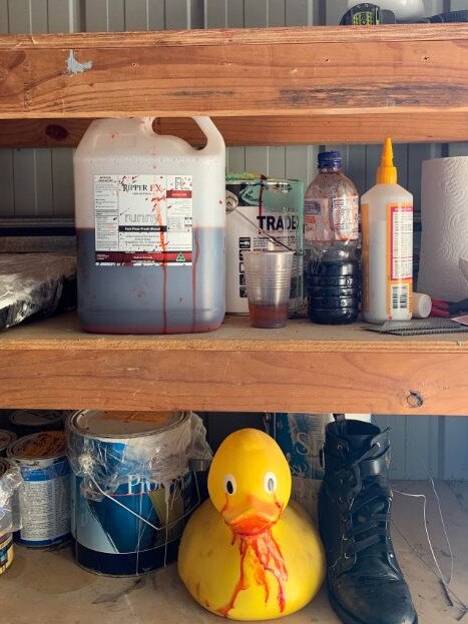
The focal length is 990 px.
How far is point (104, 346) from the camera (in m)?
1.117
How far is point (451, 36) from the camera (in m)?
1.075
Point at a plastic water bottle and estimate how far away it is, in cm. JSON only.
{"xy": [332, 243], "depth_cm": 129.0}
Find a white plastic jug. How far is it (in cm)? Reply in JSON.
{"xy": [149, 229], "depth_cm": 117.3}
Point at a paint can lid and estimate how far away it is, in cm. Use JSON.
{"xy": [123, 423], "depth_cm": 137.6}
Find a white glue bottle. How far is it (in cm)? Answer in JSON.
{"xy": [387, 246], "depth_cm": 124.0}
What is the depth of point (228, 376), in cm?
110.9
